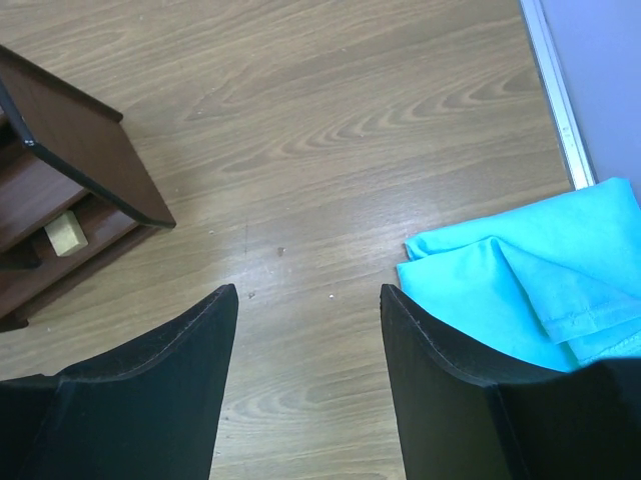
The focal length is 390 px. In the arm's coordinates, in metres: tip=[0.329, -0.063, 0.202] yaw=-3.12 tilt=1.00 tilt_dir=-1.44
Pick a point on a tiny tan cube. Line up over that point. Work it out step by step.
Tiny tan cube: pixel (65, 234)
Where the gripper would land: (351, 290)
Error right in the image ≈ -0.223 m
Error up in the image ≈ 0.046 m
Image right, in the arm's axes = (cos(yaw), sin(yaw)) = (cos(-3.12), sin(-3.12)) = (-1.000, -0.022)
Image up, in the arm's axes = (-sin(yaw), cos(yaw)) = (0.022, -1.000)
Move = error right * image right + error up * image up = -0.223 * (-1.000, -0.022) + 0.046 * (0.022, -1.000) = (0.224, -0.041) m
Goal = tip + move = (0.329, -0.063) + (0.224, -0.041) = (0.553, -0.104) m
Distance to move = sqrt(0.224^2 + (-0.041)^2) = 0.228 m
Lined up before moving (within 0.02 m)? 0.228 >= 0.02, so no
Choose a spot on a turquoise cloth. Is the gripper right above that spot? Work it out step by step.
Turquoise cloth: pixel (537, 279)
Where the gripper would land: (351, 290)
Error right in the image ≈ 0.135 m
Error up in the image ≈ 0.007 m
Image right, in the arm's axes = (cos(yaw), sin(yaw)) = (cos(-3.12), sin(-3.12)) = (-1.000, -0.022)
Image up, in the arm's axes = (-sin(yaw), cos(yaw)) = (0.022, -1.000)
Move = error right * image right + error up * image up = 0.135 * (-1.000, -0.022) + 0.007 * (0.022, -1.000) = (-0.135, -0.010) m
Goal = tip + move = (0.329, -0.063) + (-0.135, -0.010) = (0.194, -0.073) m
Distance to move = sqrt((-0.135)^2 + (-0.010)^2) = 0.135 m
Lined up (within 0.02 m)? 0.135 >= 0.02, so no
